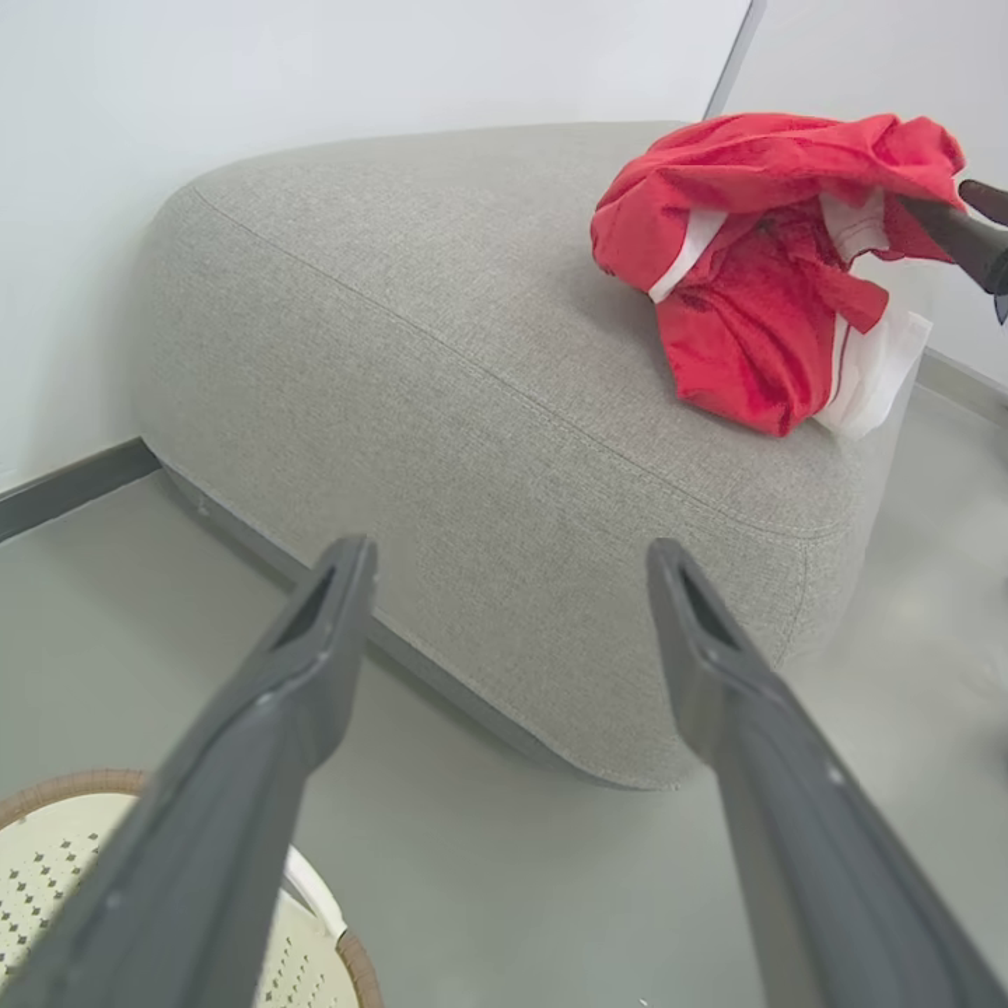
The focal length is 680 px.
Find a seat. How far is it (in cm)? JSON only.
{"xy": [416, 319], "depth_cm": 41.7}
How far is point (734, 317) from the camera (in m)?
0.383
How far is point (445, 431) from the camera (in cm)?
41.1
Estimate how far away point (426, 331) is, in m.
0.414
